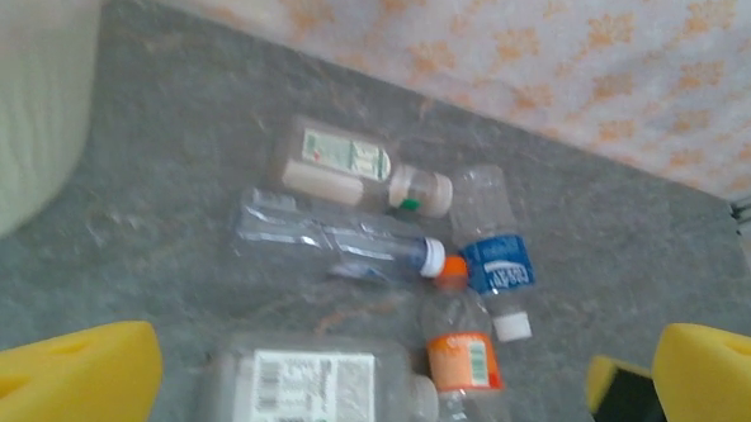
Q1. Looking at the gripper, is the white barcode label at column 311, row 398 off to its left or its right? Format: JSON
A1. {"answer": "left"}

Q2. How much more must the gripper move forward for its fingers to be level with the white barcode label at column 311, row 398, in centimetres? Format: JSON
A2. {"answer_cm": 15.4}

